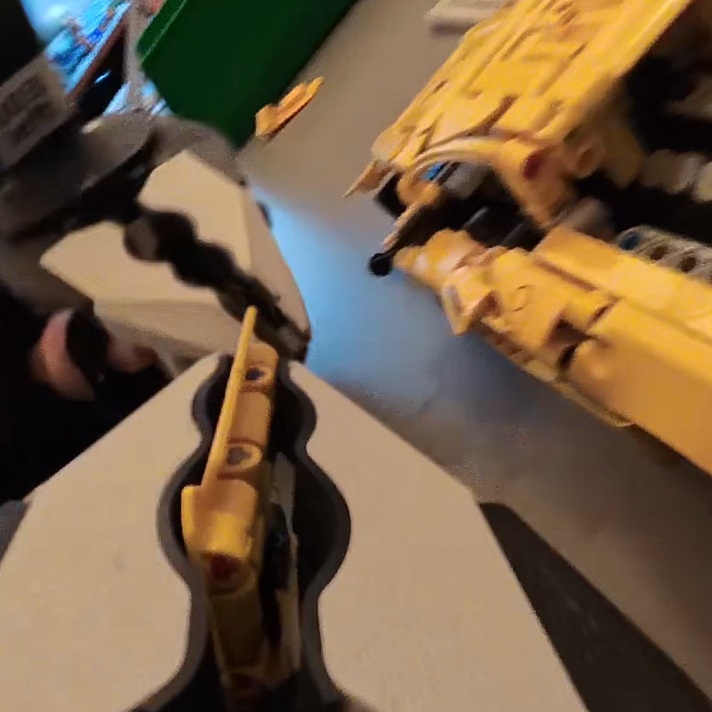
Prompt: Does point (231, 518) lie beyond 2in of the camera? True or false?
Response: True

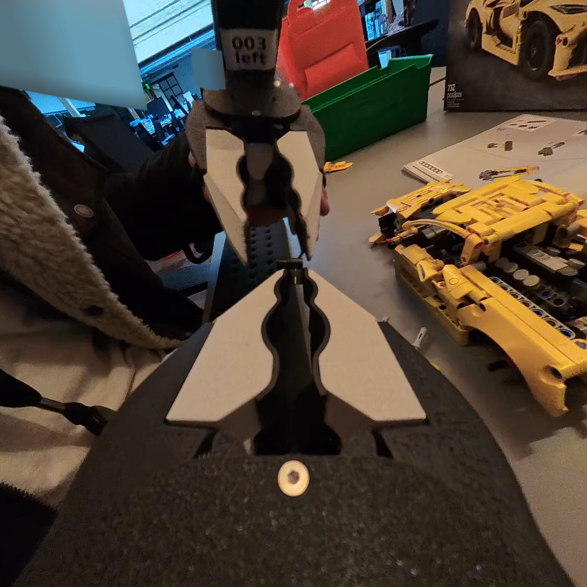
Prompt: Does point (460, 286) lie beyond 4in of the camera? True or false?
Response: True

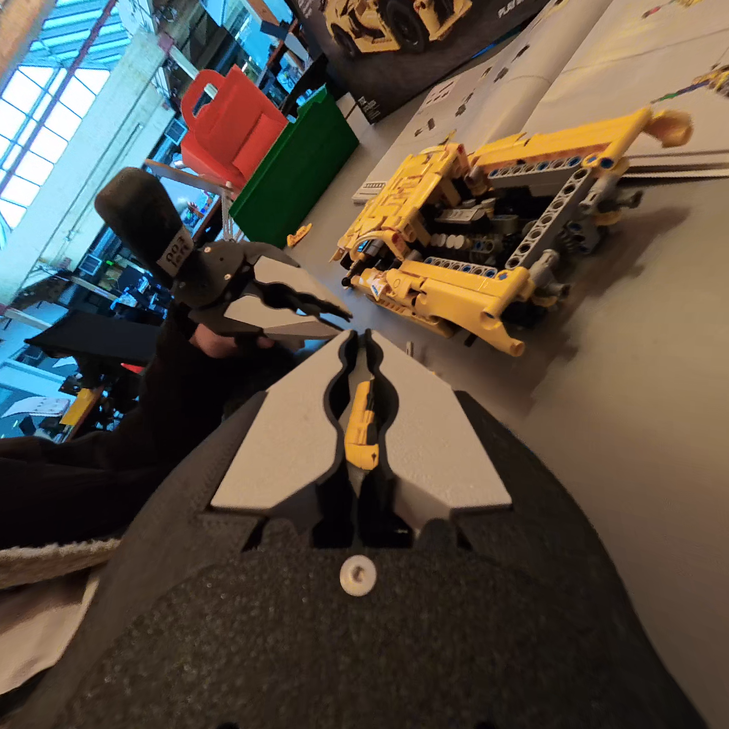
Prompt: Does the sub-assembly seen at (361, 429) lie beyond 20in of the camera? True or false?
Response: False

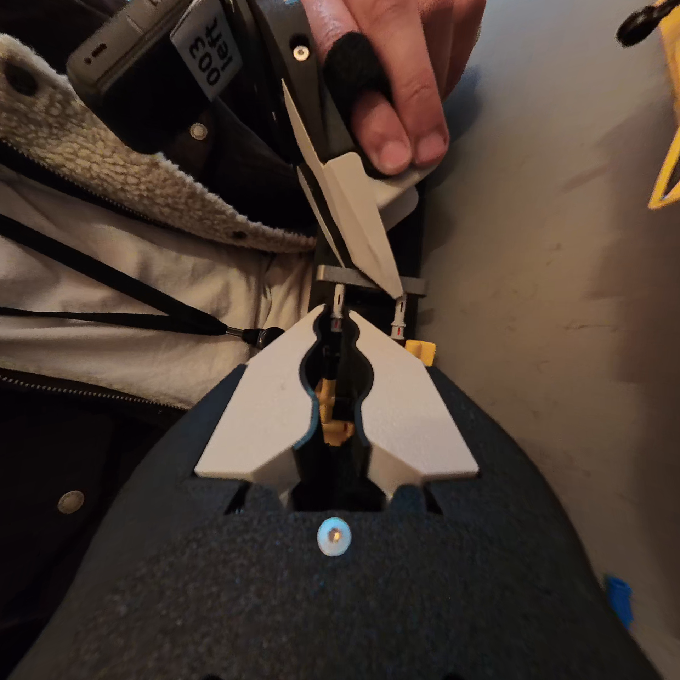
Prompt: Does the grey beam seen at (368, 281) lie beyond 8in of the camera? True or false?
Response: False

